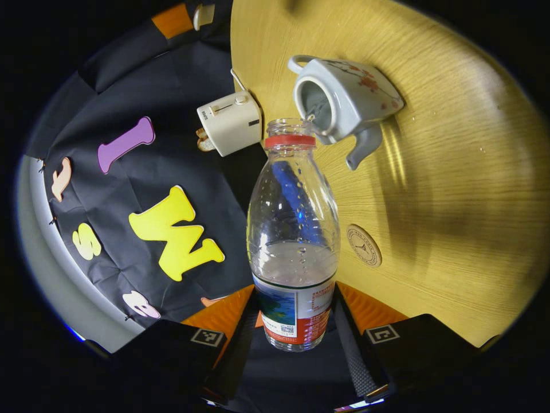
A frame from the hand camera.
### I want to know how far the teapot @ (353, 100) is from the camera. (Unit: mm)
Around 95 mm.

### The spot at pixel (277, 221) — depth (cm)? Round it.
10 cm or so.

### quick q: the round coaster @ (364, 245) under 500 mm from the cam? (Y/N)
Y

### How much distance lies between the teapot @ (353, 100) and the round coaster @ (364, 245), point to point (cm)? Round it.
My estimate is 30 cm.

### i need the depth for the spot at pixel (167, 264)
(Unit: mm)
586 mm.

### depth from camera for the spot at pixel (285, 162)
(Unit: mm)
It's roughly 103 mm from the lens.

